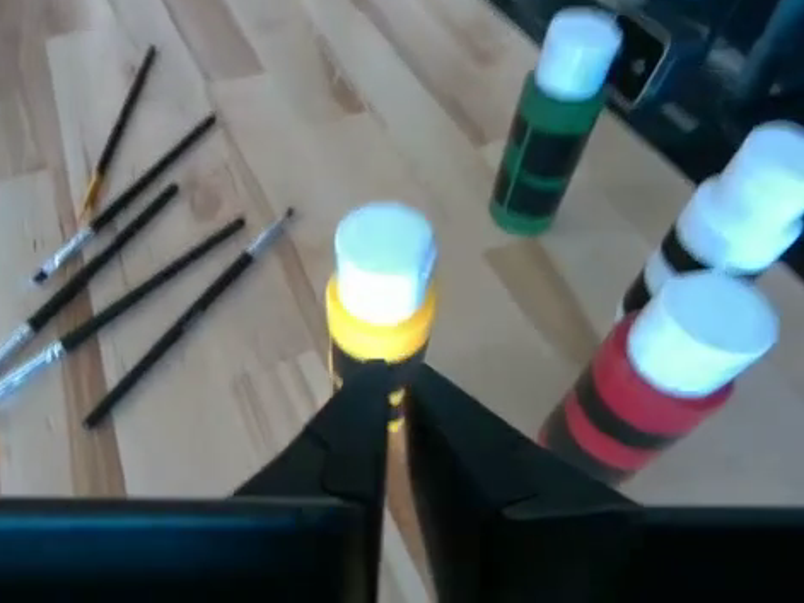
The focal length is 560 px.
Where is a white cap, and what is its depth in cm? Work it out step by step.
Position in the image: (386, 251)
Edge pixels: (385, 202), (385, 323)
Size in the image = 323 - 202 = 121 px
Physical size ~ 3.3 cm
Depth = focal length * physical size / size in the image = 560 * 3.3 / 121 = 15.3 cm
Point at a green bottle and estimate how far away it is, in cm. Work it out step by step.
Position in the image: (560, 101)
Edge pixels: (518, 108), (589, 132)
Size in the image = sqrt((589 - 518)**2 + (132 - 108)**2) = 75 px
Physical size ~ 3.1 cm
Depth = focal length * physical size / size in the image = 560 * 3.1 / 75 = 23.1 cm
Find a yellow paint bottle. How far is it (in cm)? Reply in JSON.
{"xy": [379, 298], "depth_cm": 14.7}
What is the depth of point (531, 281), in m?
0.26
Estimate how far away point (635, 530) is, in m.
0.04
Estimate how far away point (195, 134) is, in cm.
32.1
